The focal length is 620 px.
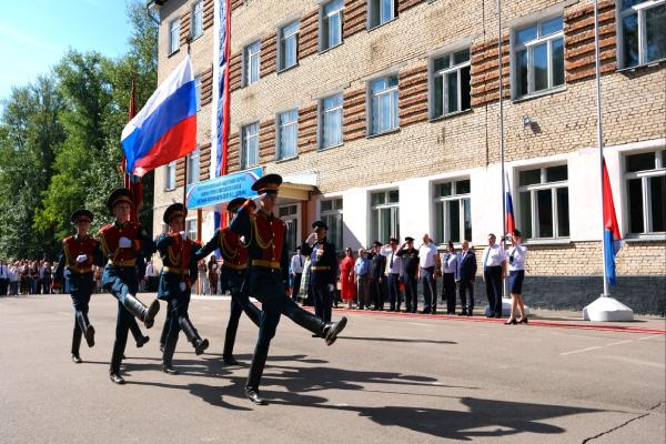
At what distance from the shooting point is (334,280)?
1131 centimetres

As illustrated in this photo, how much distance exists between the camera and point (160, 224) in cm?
3450

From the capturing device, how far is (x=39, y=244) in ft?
169

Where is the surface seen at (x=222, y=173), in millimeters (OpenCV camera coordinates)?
(-4641, -2029, 26188)

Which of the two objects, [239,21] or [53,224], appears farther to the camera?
[53,224]

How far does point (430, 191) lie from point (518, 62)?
439cm

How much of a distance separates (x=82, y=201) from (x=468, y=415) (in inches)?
1904

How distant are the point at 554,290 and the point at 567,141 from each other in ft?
11.9

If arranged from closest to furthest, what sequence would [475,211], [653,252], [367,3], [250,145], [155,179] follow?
1. [653,252]
2. [475,211]
3. [367,3]
4. [250,145]
5. [155,179]

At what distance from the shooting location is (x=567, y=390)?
630 centimetres

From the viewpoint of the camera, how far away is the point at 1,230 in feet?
169

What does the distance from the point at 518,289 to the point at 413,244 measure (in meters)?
5.17

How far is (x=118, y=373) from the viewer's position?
7.05 m

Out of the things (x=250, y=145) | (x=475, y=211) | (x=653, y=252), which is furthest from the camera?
(x=250, y=145)

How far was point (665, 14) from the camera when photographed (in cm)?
1359

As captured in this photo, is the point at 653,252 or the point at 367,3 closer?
the point at 653,252

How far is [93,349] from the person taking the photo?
9.55m

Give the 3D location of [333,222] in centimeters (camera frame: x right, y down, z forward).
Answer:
(2, 2, 2283)

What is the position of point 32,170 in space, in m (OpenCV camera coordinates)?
(-25.49, -4.38, 52.91)

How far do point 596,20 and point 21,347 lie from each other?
1304 centimetres

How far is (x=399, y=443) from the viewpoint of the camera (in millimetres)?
4645

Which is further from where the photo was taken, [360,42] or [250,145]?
[250,145]

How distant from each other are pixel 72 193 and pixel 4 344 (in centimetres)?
4133
